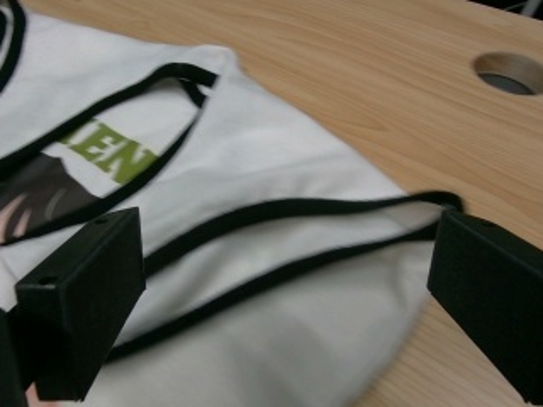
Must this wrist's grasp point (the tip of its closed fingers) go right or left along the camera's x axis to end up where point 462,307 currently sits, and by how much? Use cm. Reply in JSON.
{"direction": "right", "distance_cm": 4.2}

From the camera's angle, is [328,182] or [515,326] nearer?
[515,326]

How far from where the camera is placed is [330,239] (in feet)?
0.53

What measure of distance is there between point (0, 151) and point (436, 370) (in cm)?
22.4

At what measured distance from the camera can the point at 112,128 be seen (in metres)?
0.20

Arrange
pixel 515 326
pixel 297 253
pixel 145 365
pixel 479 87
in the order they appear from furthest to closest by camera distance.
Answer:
pixel 479 87 → pixel 297 253 → pixel 145 365 → pixel 515 326

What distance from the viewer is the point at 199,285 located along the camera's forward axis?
0.15 m

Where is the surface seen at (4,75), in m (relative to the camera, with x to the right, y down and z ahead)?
(-0.163, -0.078, 0.215)

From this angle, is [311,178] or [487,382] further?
[311,178]

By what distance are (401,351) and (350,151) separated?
9.8cm

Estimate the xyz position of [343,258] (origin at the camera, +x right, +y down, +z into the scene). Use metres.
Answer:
(0.029, 0.023, 0.154)

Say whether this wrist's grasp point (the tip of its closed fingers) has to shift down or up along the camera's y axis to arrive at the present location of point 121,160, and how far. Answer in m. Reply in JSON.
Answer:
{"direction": "up", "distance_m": 0.029}

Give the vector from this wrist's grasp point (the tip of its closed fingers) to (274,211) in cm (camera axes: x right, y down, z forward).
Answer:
(-0.2, -0.3, 4.3)

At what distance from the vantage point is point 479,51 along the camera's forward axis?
263 mm

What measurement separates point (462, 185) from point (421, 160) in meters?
0.02

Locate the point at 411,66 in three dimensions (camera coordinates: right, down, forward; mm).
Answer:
(92, -91, 249)

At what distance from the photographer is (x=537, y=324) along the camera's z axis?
0.07 m

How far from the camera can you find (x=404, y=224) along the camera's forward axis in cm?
16.7

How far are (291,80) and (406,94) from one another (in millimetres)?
72

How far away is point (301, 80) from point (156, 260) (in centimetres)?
15.1

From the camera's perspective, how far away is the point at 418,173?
0.625ft

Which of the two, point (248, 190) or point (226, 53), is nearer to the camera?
point (248, 190)

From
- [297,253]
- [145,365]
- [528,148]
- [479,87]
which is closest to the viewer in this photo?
[145,365]

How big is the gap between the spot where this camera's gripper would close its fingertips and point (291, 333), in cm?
4.7

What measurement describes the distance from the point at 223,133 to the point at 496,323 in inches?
6.01

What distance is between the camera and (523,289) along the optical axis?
0.07 m

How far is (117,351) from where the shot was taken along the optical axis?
128mm
